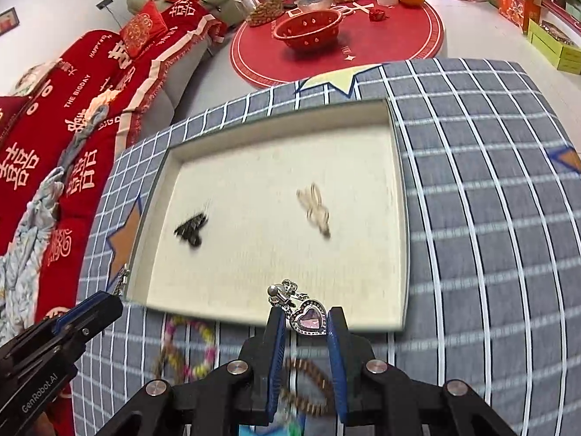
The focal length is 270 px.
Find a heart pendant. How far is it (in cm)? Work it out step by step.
Location: (307, 320)
Edges: (307, 299), (307, 335)
Size in pixels = 335 − 299 = 36 px
Real size ≈ 1.8 cm
Depth = focal length × real size ÷ size in pixels = 270 × 1.8 ÷ 36 = 13.5 cm
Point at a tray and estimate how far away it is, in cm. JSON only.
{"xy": [245, 174], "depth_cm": 28.7}
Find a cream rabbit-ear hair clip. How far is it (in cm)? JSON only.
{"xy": [310, 198], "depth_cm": 24.8}
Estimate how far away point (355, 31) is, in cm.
52.8
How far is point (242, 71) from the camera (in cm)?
60.9
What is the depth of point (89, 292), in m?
0.344
